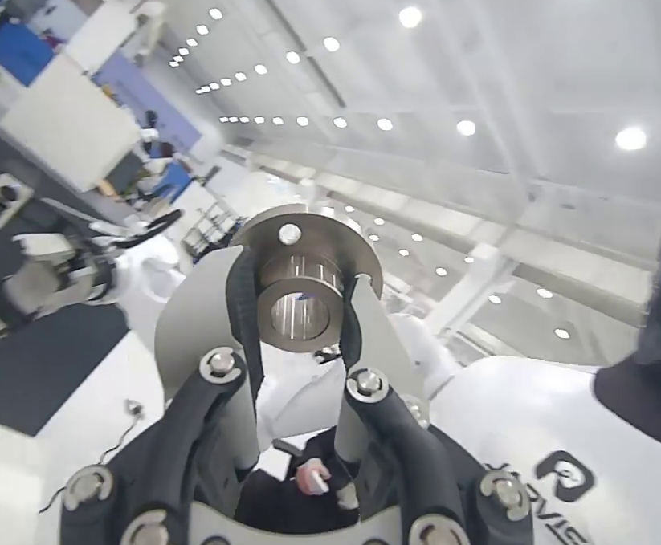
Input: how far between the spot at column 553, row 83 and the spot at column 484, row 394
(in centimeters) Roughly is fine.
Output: 506
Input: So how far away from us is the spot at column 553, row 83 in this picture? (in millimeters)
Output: 4322
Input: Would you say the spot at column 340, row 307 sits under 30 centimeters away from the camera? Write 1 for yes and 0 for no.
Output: 1
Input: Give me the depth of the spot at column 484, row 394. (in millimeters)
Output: 346
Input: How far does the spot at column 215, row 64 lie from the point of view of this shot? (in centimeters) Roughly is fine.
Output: 732
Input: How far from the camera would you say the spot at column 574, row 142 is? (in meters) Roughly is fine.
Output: 4.73
